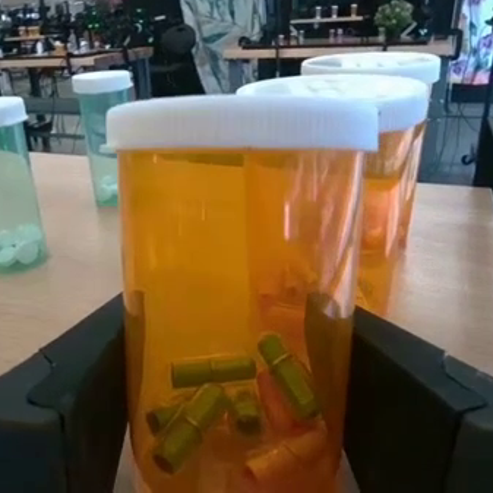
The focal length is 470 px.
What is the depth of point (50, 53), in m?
3.35
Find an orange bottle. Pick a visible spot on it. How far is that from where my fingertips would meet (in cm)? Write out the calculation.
Where the fingertips would meet: at (231, 307), depth ≈ 10.9 cm
Orange bottle: at (242, 296), depth ≈ 7.4 cm
Ahead = object depth − fingertip depth = 7.4 − 10.9 = -3.5 cm
Right of the fingertips ≈ -0.2 cm
Down from the fingertips ≈ -0.8 cm
Straight-line distance = √(ahead² + right² + down²) = √((-3.5)² + (-0.2)² + (-0.8)²) = 3.6 cm
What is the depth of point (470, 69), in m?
3.51
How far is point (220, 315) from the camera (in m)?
0.07
